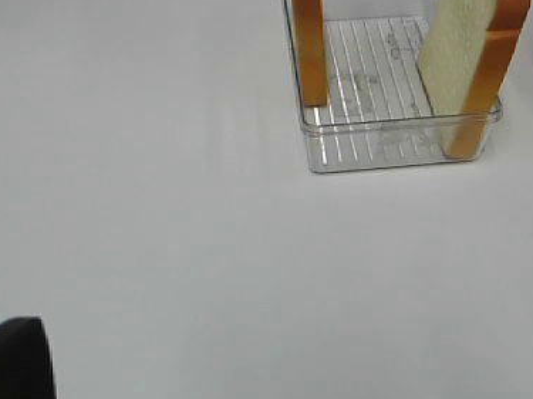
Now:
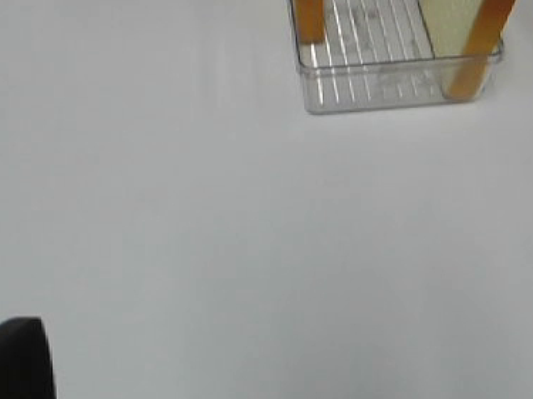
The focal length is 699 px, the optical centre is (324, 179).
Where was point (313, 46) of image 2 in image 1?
[316, 108]
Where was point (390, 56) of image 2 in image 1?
[390, 116]
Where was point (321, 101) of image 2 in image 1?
[324, 160]
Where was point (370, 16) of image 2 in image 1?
[371, 81]
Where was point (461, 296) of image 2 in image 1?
[467, 352]
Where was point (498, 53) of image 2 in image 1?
[496, 112]
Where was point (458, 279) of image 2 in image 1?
[463, 335]
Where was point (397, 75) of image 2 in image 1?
[398, 134]
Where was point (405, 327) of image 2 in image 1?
[411, 384]
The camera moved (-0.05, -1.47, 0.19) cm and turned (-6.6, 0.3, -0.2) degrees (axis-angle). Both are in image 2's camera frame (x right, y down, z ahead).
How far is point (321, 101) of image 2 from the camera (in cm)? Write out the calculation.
In image 1: (324, 160)
Lens distortion: small
Corrected for the turn = (324, 160) rotated by (6.6, -0.3, 0.2) degrees = (321, 79)
Parallax in y = 79 - 101 = -22 px
Pixels from centre = 79 - 179 = -100 px
Depth = (focal length × move down - pixels from centre × move ahead) / parallax = (699 × (-1.47) - (-100) × 0.19) / (-22) = (-1027.53 - (-19)) / (-22) = -1008.53 / (-22) = 45.8 cm
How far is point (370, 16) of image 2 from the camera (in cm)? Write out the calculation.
In image 1: (371, 81)
Lens distortion: small
Corrected for the turn = (371, 81) rotated by (6.6, -0.3, 0.2) degrees = (369, -3)
Parallax in y = -3 - 16 = -19 px
Pixels from centre = -3 - 179 = -182 px
Depth = (focal length × move down - pixels from centre × move ahead) / parallax = (699 × (-1.47) - (-182) × 0.19) / (-19) = (-1027.53 - (-34.58)) / (-19) = -992.95 / (-19) = 52.3 cm
